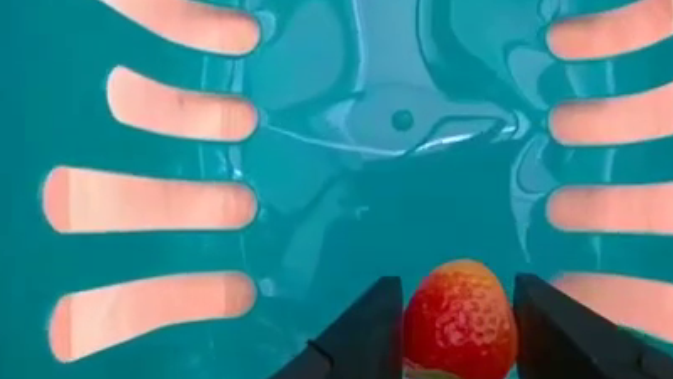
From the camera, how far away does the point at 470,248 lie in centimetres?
16.2

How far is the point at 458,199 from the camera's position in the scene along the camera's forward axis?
164mm

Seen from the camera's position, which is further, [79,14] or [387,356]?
[79,14]

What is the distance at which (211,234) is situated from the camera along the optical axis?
165mm

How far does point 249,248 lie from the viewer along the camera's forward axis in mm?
169

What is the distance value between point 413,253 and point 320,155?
0.135 ft

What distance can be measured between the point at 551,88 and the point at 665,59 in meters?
0.034

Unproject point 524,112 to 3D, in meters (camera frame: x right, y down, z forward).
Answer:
(0.058, -0.024, 0.162)

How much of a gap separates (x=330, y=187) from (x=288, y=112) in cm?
2.7

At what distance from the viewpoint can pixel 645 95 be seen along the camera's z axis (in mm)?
141

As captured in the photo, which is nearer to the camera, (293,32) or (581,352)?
(581,352)

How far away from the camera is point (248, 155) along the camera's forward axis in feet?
0.561

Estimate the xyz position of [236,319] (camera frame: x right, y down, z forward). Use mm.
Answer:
(-29, 39, 166)

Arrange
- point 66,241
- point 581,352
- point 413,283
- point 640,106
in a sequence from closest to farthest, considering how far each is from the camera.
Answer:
point 581,352 → point 66,241 → point 640,106 → point 413,283

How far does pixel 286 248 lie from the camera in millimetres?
168

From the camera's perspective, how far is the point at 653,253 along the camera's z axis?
133mm

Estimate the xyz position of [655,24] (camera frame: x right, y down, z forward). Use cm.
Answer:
(8.6, -4.5, 13.8)

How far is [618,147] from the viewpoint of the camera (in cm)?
14.9

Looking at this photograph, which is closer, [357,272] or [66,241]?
[66,241]

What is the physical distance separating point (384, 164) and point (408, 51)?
0.036 metres

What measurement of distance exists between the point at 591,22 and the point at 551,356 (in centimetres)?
11.8

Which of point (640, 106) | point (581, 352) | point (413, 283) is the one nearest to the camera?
point (581, 352)

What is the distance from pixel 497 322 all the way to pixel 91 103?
9.6cm
